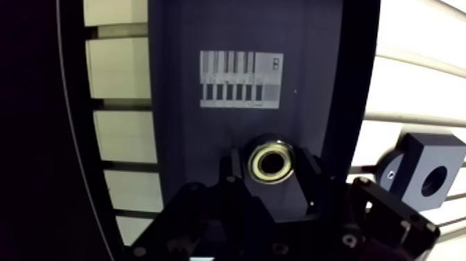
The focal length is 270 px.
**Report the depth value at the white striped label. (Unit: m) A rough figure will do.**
I'd say 0.16 m.

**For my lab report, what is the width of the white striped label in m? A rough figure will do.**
Somewhere near 0.05 m.

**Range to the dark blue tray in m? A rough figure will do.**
0.16 m, roughly.

